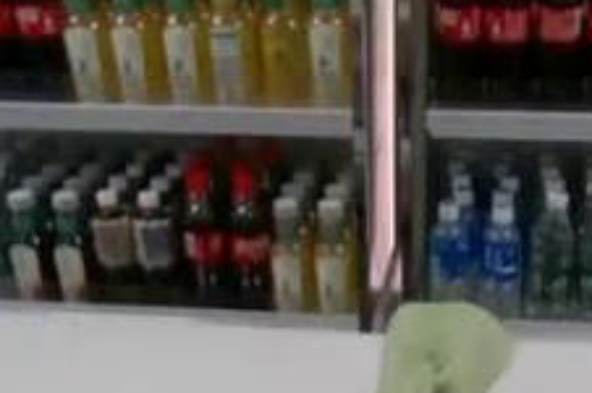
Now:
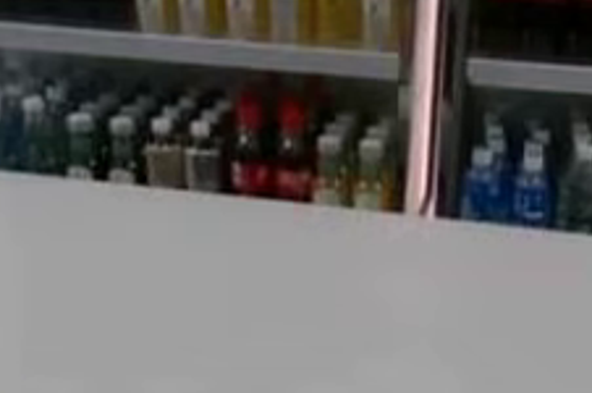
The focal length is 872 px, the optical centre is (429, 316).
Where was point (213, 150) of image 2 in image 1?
[163, 220]
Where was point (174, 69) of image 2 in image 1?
[118, 138]
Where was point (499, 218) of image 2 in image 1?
[469, 277]
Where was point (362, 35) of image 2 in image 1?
[314, 92]
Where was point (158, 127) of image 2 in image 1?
[104, 199]
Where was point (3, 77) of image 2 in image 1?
out of view
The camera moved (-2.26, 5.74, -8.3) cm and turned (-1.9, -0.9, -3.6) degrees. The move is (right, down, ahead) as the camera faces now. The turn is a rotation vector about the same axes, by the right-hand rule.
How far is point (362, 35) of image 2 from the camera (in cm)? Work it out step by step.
Same point in image 1: (314, 92)
Lens distortion: small
With the camera's turn undone = (314, 92) rotated by (1.9, 0.9, 3.6) degrees = (342, 55)
Disparity in x = 342 - 362 = -20 px
Pixels from centre = 342 - 429 = -87 px
Depth = (focal length * move right - pixels from centre * move ahead) / disparity = (872 * (-2.26) - (-87) * (-8.3)) / (-20) = (-1970.72 - 722.1) / (-20) = -2692.82 / (-20) = 134.6 cm
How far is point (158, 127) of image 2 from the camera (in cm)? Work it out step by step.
Same point in image 1: (104, 199)
Lens distortion: small
With the camera's turn undone = (104, 199) rotated by (1.9, 0.9, 3.6) degrees = (127, 150)
Disparity in x = 127 - 158 = -31 px
Pixels from centre = 127 - 429 = -302 px
Depth = (focal length * move right - pixels from centre * move ahead) / disparity = (872 * (-2.26) - (-302) * (-8.3)) / (-31) = (-1970.72 - 2506.6) / (-31) = -4477.32 / (-31) = 144.4 cm
